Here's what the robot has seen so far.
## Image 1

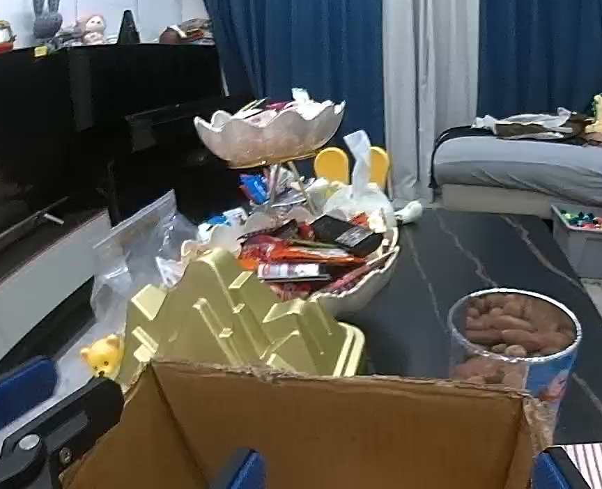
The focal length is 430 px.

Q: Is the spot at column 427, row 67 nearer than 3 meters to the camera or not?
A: Yes
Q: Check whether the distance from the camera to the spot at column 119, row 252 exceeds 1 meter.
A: No
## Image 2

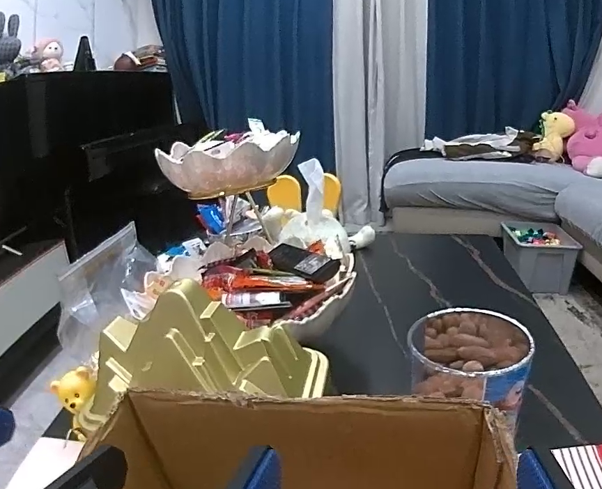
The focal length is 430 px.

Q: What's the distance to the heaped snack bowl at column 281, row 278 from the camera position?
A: Approx. 0.49 meters
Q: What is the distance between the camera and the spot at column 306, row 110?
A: Approx. 2.50 meters
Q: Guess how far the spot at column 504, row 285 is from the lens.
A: Approx. 0.70 meters
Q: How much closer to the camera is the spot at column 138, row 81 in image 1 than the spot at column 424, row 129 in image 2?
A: 0.50 meters
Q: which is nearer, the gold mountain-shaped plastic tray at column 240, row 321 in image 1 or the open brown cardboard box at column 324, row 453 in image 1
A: The open brown cardboard box
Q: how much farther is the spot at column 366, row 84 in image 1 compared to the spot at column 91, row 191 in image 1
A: Approx. 0.67 meters
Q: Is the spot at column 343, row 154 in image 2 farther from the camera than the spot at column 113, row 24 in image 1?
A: Yes
